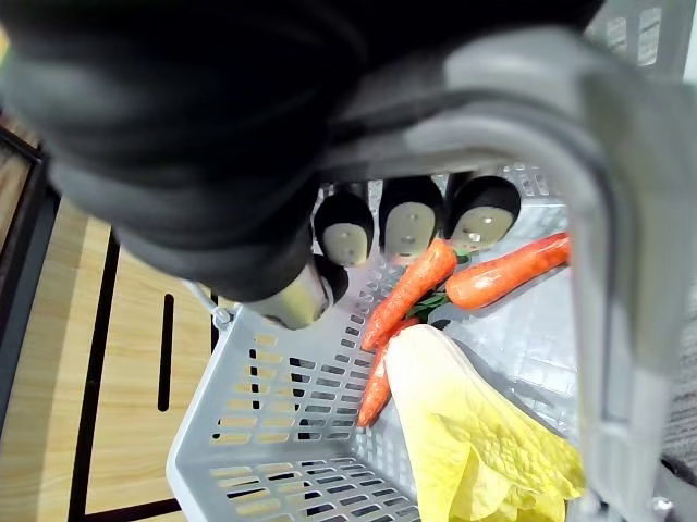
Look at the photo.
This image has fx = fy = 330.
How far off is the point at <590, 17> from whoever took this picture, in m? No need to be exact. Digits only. 0.05
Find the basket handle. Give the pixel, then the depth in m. <606, 271>, 0.06 m
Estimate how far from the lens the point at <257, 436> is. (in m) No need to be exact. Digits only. 0.30
